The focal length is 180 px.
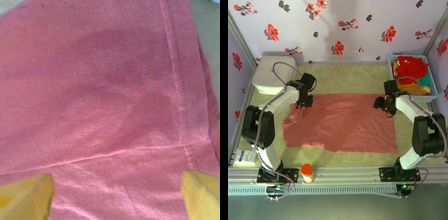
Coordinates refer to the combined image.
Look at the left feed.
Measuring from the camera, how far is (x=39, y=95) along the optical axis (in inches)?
6.20

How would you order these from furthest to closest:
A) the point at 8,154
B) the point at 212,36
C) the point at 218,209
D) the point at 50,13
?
1. the point at 8,154
2. the point at 50,13
3. the point at 212,36
4. the point at 218,209

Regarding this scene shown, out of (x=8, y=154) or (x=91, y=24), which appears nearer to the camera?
(x=91, y=24)

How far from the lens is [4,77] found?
0.162 m

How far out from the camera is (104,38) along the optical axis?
0.462ft

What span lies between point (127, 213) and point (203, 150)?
8.4 centimetres

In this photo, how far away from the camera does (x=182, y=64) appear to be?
13.2 centimetres

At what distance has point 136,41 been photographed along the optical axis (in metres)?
0.136

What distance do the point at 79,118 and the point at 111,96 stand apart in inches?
1.32

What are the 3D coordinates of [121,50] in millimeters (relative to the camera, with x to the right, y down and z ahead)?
(9, -46, 139)

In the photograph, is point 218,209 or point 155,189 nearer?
point 218,209

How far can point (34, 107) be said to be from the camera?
0.160m

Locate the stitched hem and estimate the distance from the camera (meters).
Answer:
(181, 105), 0.135 meters

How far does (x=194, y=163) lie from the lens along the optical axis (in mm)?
138

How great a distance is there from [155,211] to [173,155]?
0.168 ft

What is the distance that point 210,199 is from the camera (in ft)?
0.217

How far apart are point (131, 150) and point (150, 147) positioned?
17 mm

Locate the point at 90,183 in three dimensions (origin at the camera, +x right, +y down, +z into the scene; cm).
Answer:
(-1.7, 6.5, 15.8)
